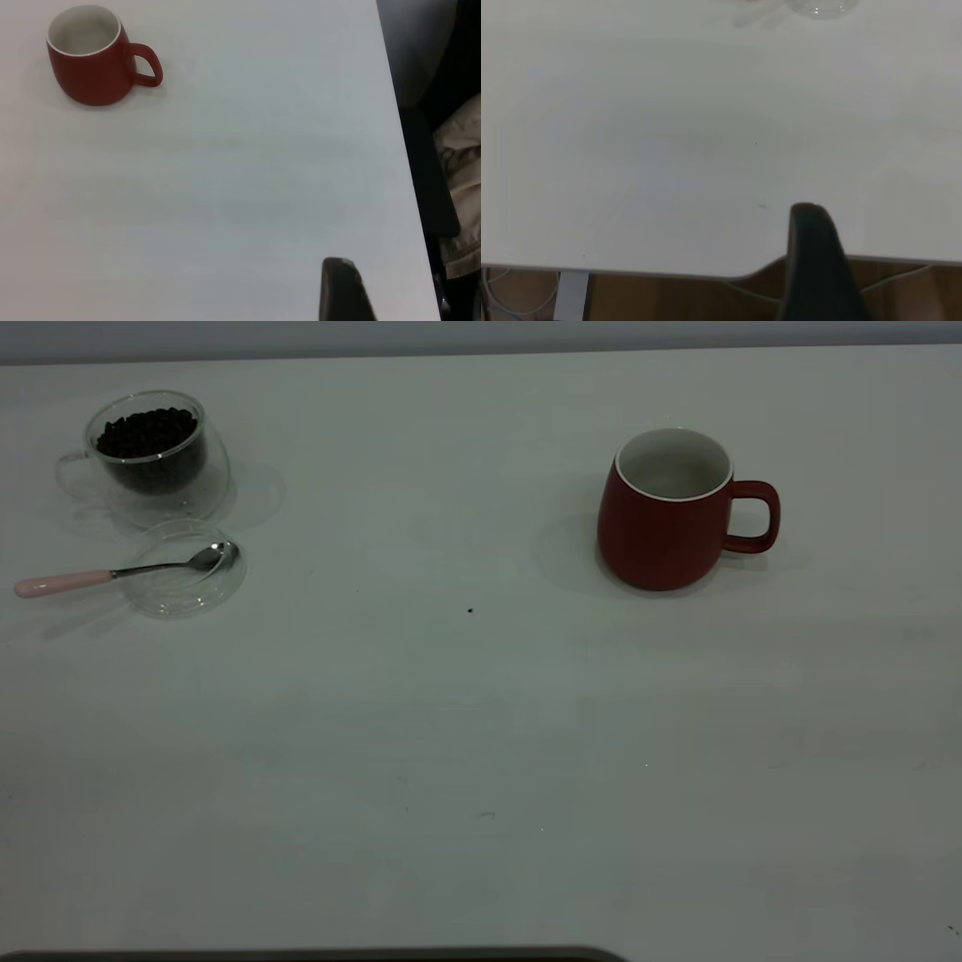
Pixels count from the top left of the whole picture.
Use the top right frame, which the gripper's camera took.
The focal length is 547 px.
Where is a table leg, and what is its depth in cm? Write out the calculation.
Position in the image: (570, 298)
Edge pixels: (556, 295), (585, 299)
Size in the image = sqrt((585 - 556)^2 + (299 - 295)^2) = 29 px
True size: about 6.3 cm
Depth = focal length * true size / size in the image = 547 * 6.3 / 29 = 118.8 cm
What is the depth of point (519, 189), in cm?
46.6
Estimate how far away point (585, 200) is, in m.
0.465
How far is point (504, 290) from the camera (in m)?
1.256
